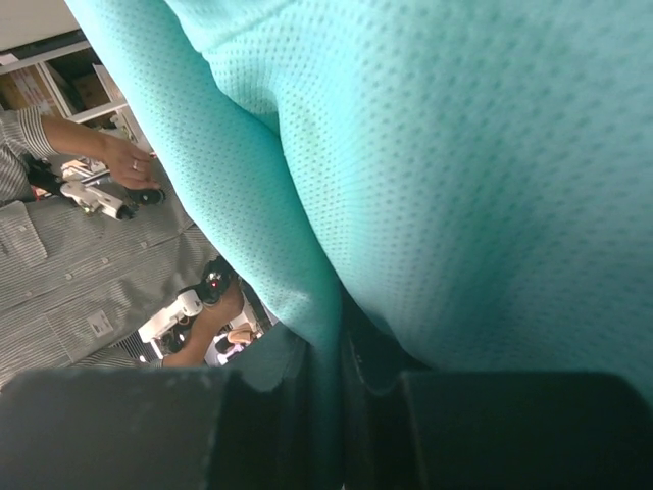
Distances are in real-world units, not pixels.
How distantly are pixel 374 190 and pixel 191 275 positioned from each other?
3.425 ft

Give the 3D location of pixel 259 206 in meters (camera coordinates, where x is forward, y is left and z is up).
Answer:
(0.098, 0.017, 0.010)

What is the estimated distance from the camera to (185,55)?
89 millimetres

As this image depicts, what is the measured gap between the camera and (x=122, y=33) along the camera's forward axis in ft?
0.282

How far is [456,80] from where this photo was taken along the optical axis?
6.1 cm

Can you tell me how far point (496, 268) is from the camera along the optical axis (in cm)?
7.7

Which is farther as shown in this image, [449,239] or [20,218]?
[20,218]

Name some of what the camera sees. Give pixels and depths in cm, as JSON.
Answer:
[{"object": "t-shirt", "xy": [459, 153], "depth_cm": 6.7}]

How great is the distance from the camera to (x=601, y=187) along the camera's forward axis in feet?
0.198

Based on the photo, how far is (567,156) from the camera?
61 millimetres

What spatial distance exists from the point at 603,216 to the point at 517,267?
0.017 m

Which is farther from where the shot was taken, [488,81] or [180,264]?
[180,264]

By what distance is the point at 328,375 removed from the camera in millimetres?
90

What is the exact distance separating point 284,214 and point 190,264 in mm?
1014

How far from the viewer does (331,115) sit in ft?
0.262

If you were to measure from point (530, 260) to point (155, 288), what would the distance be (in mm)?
1044

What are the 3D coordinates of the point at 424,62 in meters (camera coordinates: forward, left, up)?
(0.061, -0.015, 0.028)
